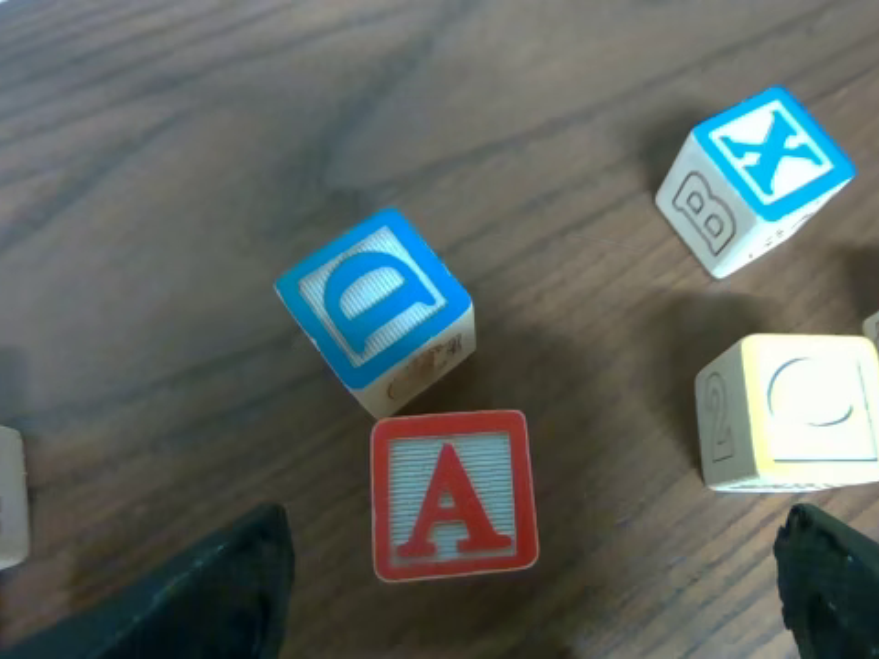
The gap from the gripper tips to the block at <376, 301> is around 0.054 m.
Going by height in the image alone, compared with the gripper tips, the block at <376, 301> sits higher.
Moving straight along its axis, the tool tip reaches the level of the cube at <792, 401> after 0.030 m.
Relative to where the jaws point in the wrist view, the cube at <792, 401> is 0.007 m up.
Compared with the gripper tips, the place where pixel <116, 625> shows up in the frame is lower.
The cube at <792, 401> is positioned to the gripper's right.
